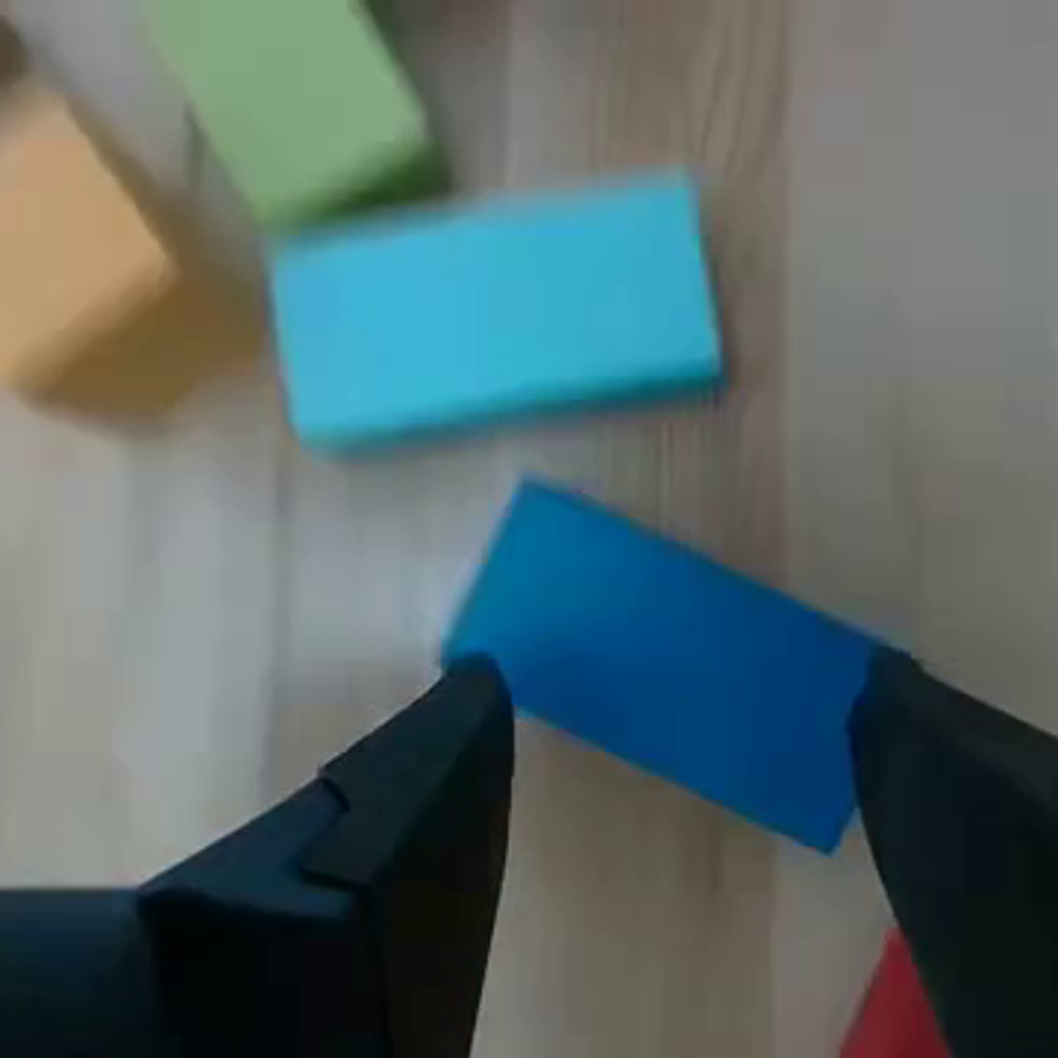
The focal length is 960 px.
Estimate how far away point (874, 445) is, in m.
0.141
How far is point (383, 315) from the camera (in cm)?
12.8
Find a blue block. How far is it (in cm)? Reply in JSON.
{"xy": [689, 671], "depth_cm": 12.5}
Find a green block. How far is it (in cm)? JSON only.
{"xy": [304, 101], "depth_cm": 12.8}
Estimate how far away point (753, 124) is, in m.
0.144
